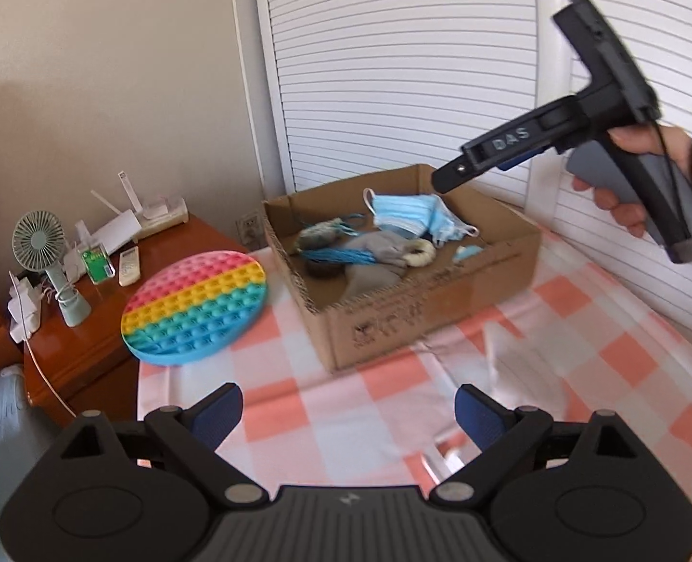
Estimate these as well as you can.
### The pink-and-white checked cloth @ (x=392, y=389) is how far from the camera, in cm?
29.4 cm

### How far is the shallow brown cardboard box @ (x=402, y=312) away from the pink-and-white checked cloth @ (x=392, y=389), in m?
0.066 m

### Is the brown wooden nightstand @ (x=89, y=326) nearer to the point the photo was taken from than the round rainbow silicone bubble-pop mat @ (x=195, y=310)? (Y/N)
N

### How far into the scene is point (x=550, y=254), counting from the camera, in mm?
423 mm

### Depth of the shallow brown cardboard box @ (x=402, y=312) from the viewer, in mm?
301 mm

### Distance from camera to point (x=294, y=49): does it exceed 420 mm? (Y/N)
Y

